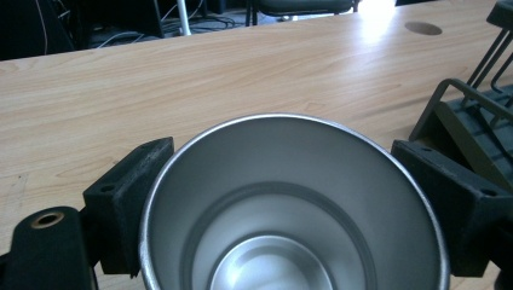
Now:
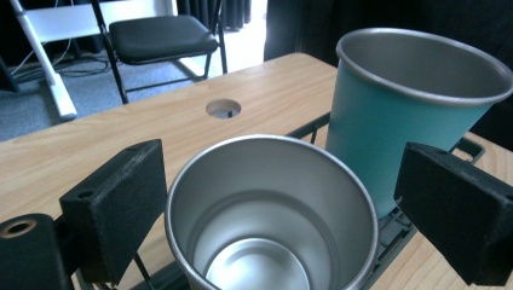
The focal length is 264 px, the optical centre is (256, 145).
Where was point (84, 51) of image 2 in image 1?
[209, 11]
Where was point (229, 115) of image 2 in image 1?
[431, 33]
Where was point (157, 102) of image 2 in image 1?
[356, 17]
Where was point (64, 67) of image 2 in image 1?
[193, 23]
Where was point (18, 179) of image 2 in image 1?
[268, 49]
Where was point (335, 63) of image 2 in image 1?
hidden
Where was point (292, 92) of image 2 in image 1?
hidden
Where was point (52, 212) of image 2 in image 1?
[306, 71]
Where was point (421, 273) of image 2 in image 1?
out of view
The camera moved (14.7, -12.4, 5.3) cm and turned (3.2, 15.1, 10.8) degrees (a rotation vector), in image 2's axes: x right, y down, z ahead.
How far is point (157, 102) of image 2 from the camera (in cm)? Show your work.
Same point in image 1: (356, 17)
Lens distortion: small
With the camera's turn undone = (356, 17) rotated by (-3.2, -15.1, -10.8) degrees = (259, 32)
Parallax in x = 259 - 157 = 102 px
Pixels from centre = 259 - 256 = 3 px
Depth = (focal length * move right - pixels from centre * move ahead) / parallax = (264 * 14.7 - 3 * 5.3) / 102 = (3880.8 - 15.9) / 102 = 3864.9 / 102 = 37.9 cm
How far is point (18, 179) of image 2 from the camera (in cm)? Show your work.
Same point in image 1: (268, 49)
Lens distortion: small
With the camera's turn undone = (268, 49) rotated by (-3.2, -15.1, -10.8) degrees = (181, 69)
Parallax in x = 181 - 18 = 163 px
Pixels from centre = 181 - 256 = -75 px
Depth = (focal length * move right - pixels from centre * move ahead) / parallax = (264 * 14.7 - (-75) * 5.3) / 163 = (3880.8 - (-397.5)) / 163 = 4278.3 / 163 = 26.2 cm
